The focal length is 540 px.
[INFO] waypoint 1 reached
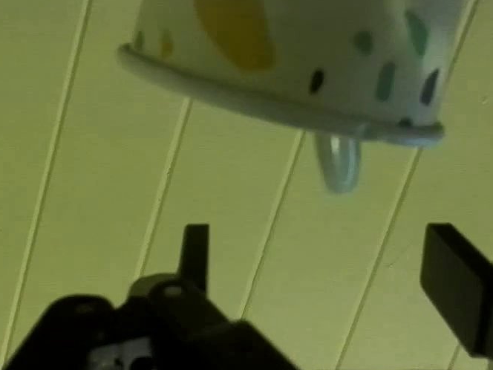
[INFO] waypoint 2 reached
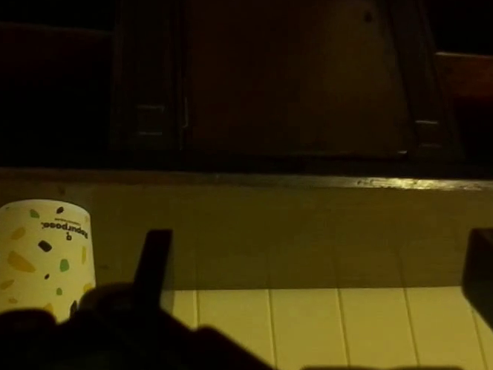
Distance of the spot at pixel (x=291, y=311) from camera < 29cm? No
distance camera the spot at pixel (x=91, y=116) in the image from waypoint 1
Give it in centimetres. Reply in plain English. Looking through the camera, the spot at pixel (x=91, y=116) in the image from waypoint 1 is about 37.2cm away.
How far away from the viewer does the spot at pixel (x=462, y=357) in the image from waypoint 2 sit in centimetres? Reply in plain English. In camera coordinates, the spot at pixel (x=462, y=357) in the image from waypoint 2 has a depth of 63.5cm.
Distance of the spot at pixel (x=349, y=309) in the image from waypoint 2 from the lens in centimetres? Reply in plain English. The distance from the camera to the spot at pixel (x=349, y=309) in the image from waypoint 2 is 62.9cm.
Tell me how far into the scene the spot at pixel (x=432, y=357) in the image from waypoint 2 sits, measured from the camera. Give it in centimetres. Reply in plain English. The spot at pixel (x=432, y=357) in the image from waypoint 2 lies at roughly 62.7cm from the camera.
